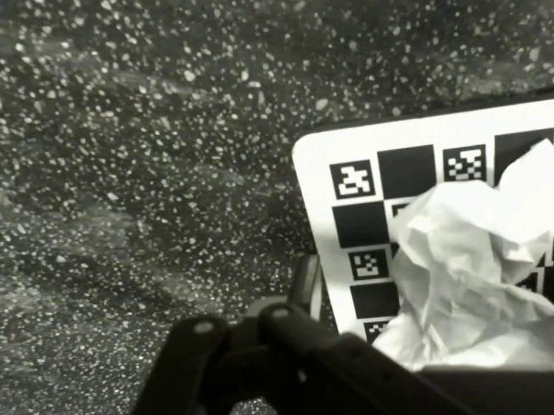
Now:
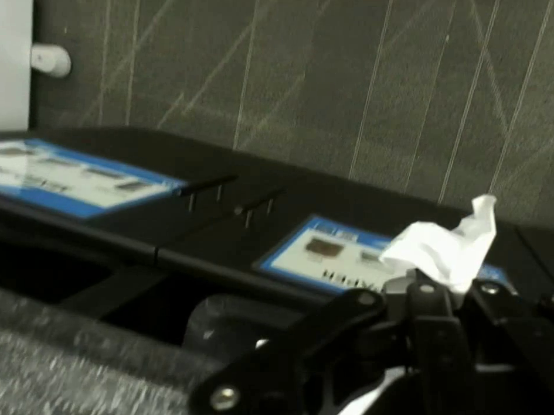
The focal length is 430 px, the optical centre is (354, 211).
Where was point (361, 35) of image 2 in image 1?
out of view
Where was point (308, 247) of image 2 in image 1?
out of view
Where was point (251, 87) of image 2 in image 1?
out of view
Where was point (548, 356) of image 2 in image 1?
on the gripper
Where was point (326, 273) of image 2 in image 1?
out of view
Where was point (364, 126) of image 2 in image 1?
out of view
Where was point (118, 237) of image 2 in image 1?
out of view
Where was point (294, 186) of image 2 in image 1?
out of view
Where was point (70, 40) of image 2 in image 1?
out of view
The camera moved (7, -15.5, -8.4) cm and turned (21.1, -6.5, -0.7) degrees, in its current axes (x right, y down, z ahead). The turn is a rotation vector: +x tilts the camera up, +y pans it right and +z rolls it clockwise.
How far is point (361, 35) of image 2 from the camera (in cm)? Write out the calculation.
In image 1: out of view, so can't triangulate
Depth ≈ 100.0 cm
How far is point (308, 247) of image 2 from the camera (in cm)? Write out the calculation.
In image 1: out of view, so can't triangulate
Depth ≈ 54.4 cm
